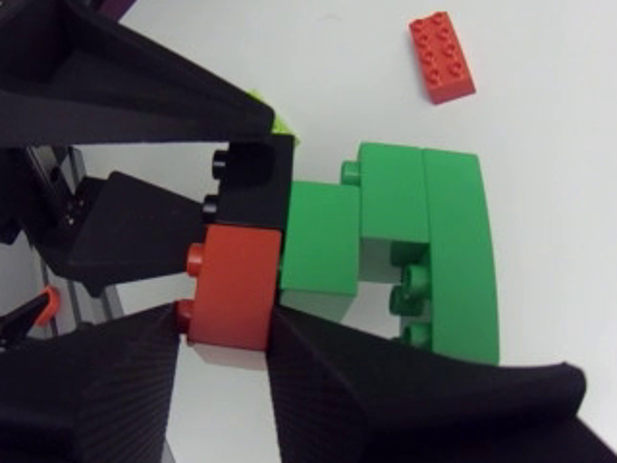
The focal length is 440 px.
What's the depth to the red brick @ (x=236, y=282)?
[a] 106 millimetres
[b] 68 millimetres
a
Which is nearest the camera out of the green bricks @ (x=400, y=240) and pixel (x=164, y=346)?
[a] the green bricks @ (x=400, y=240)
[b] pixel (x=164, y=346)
b
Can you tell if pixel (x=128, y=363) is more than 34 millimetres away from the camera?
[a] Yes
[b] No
a
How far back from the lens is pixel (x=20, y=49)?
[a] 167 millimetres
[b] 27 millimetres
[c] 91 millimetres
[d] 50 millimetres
c
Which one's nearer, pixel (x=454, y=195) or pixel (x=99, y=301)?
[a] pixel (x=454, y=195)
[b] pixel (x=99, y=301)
a
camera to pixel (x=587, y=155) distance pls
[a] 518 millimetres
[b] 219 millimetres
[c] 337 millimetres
b
